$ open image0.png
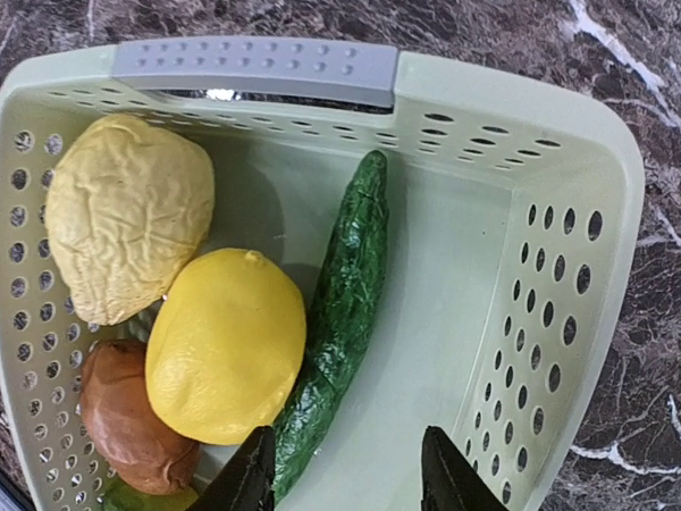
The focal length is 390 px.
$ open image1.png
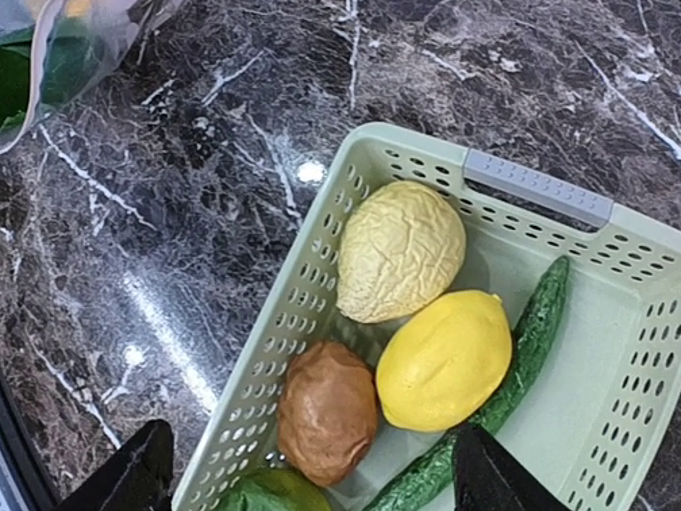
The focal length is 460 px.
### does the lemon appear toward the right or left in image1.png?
Right.

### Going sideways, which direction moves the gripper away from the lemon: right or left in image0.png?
Right.

